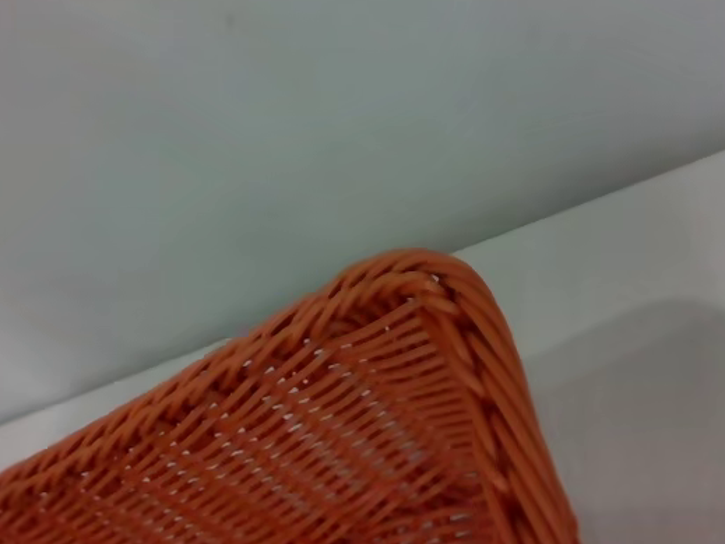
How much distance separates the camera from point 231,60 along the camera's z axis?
0.34 m

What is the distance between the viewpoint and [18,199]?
406 millimetres

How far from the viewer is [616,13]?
0.33 metres

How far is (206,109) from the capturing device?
14.27 inches

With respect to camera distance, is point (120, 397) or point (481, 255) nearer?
point (481, 255)

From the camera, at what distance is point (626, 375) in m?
0.31

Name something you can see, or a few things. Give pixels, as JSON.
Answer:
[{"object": "basket", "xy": [451, 319]}]

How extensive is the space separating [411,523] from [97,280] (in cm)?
23.2

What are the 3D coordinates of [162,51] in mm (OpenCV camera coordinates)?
(-80, -88, 337)

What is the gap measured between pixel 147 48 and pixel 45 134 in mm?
72

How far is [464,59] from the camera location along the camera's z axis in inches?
13.55

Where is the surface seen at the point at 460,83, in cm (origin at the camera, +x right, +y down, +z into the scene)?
(4.1, -7.9, 35.4)

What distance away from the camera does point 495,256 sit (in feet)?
1.25

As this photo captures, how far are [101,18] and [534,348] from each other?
0.696 feet

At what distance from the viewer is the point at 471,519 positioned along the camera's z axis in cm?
30.9

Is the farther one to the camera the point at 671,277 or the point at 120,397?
the point at 120,397

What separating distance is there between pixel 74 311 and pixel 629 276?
31.1 cm
